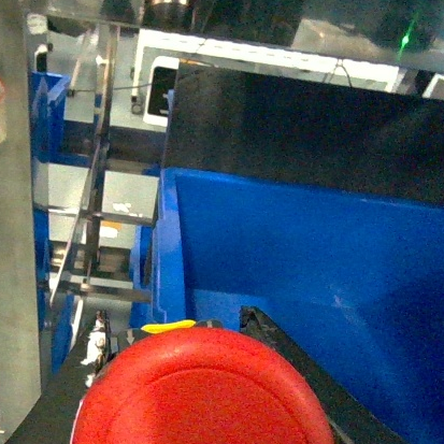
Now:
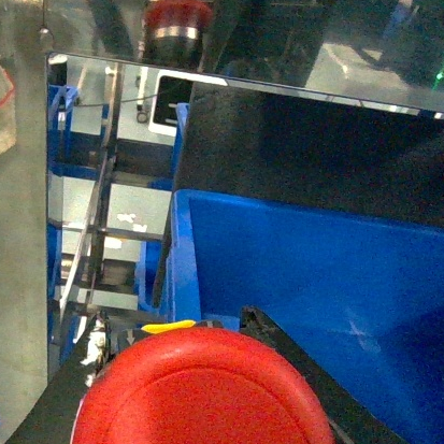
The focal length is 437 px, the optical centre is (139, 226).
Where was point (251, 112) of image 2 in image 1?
[233, 91]
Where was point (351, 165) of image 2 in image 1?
[330, 141]
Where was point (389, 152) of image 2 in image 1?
[366, 128]
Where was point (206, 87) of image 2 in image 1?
[191, 67]
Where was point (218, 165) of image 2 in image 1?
[203, 143]
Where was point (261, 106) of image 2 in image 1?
[243, 86]
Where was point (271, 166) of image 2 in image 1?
[254, 143]
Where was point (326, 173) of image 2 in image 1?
[306, 150]
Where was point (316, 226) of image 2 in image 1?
[298, 201]
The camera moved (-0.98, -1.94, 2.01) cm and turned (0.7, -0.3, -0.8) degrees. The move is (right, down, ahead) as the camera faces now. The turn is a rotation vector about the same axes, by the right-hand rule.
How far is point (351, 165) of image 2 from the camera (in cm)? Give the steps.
Match in image 1: (330, 141)
Lens distortion: small
Without the rotation = (330, 141) rotated by (-0.7, 0.3, 0.8) degrees = (333, 149)
Disparity in x = 333 - 351 = -18 px
Pixels from centre = 333 - 139 = 194 px
Depth = (focal length · move right - pixels from centre · move ahead) / disparity = (437 · (-0.98) - 194 · 2.01) / (-18) = (-428.26 - 389.94) / (-18) = -818.2 / (-18) = 45.5 cm
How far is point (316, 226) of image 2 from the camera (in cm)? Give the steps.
Match in image 1: (298, 201)
Lens distortion: small
Without the rotation = (298, 201) rotated by (-0.7, 0.3, 0.8) degrees = (301, 209)
Disparity in y = 209 - 226 = -17 px
Pixels from centre = 209 - 226 = -17 px
Depth = (focal length · move down - pixels from centre · move ahead) / disparity = (437 · (-1.94) - (-17) · 2.01) / (-17) = (-847.78 - (-34.17)) / (-17) = -813.61 / (-17) = 47.9 cm
